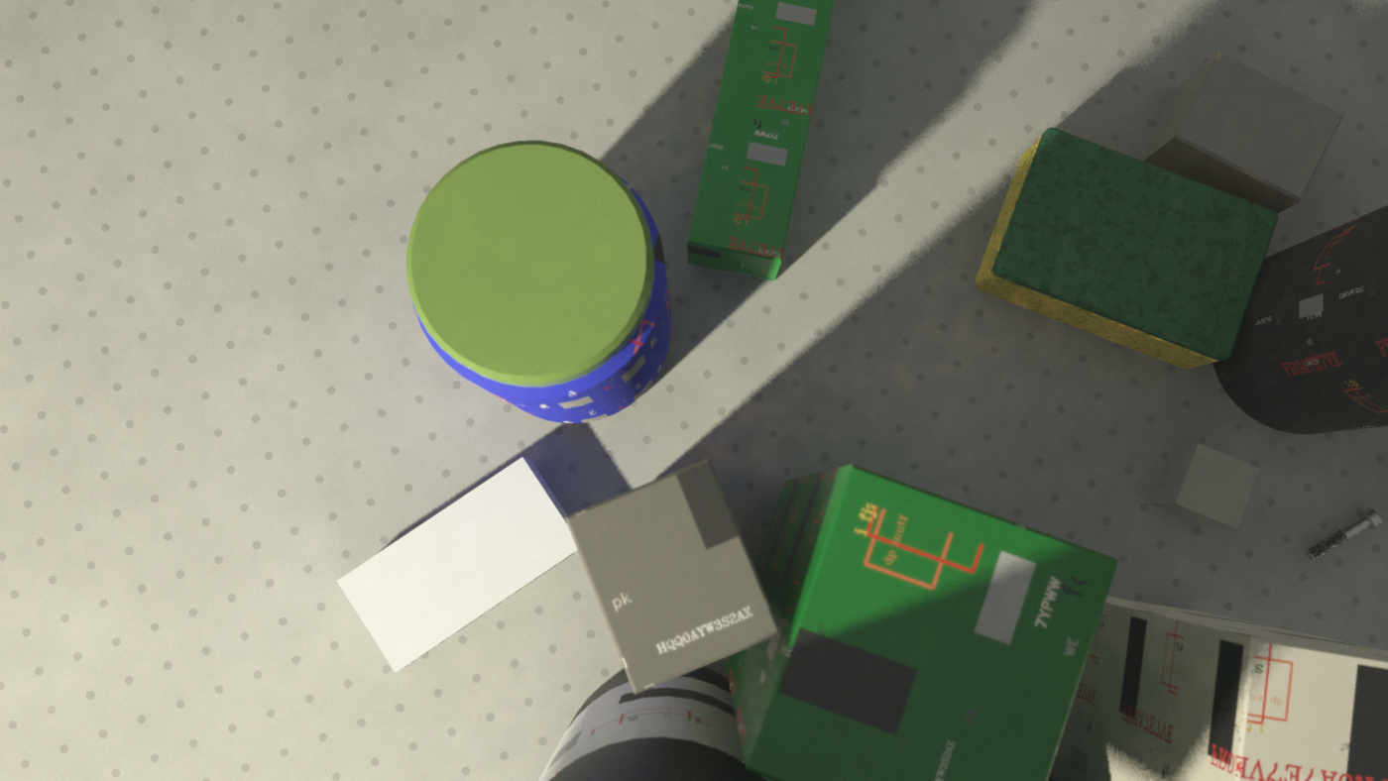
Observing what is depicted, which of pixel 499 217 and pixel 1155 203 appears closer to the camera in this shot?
pixel 499 217

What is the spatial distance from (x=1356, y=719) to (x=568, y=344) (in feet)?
0.741

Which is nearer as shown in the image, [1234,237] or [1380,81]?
[1234,237]

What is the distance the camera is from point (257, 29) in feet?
1.640

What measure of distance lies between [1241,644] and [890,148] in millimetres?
270

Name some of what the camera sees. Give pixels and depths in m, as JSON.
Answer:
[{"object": "bolt", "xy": [1345, 533], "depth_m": 0.474}, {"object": "jar", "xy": [542, 280], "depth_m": 0.351}]

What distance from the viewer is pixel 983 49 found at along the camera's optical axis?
499 mm

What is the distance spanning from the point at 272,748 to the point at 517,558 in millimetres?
128

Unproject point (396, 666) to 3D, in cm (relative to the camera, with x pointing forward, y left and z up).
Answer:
(45.2, 11.4, -10.6)

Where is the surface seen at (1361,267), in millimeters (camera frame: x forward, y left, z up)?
(378, -214, 40)

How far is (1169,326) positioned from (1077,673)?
0.722ft

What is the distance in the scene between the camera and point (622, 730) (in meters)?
0.336

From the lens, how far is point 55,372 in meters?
0.486

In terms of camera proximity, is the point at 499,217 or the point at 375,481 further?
the point at 375,481

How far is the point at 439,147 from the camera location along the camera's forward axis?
1.624ft

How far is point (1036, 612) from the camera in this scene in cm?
27.4

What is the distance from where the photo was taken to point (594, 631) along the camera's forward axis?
0.476m

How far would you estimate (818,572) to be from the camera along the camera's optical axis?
0.275 metres
